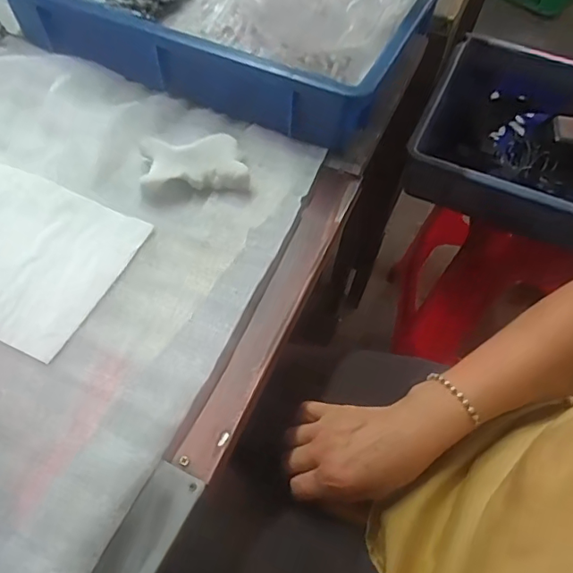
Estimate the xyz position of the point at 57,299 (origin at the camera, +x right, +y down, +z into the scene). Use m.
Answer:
(-0.192, 0.014, 0.418)

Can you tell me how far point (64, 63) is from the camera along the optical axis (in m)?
0.574

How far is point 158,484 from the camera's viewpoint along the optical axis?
33.1cm

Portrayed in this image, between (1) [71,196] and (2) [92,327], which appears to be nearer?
(2) [92,327]

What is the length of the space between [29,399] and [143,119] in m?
0.301

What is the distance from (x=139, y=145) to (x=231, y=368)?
0.250 metres

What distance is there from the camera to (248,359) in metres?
0.394

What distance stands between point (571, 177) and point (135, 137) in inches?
22.29

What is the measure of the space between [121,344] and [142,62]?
1.020 ft

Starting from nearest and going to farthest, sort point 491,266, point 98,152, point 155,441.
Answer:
point 155,441
point 98,152
point 491,266

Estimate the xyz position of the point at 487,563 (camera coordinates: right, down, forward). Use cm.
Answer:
(12.4, 17.4, 30.5)

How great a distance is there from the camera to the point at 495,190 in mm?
671

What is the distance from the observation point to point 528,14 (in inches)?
75.84

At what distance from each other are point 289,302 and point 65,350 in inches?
7.23

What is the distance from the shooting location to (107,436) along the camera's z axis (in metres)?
0.348

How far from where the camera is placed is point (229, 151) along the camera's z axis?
19.60 inches

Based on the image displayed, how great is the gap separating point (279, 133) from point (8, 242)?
0.914ft

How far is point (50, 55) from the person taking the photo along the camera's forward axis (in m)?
0.581

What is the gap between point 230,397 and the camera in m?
0.378

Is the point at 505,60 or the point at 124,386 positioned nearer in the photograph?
the point at 124,386

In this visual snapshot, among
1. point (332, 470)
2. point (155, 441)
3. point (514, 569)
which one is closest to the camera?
point (514, 569)

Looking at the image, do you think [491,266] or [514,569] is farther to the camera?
[491,266]

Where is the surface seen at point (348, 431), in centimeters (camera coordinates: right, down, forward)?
(4.9, 12.2, 41.2)
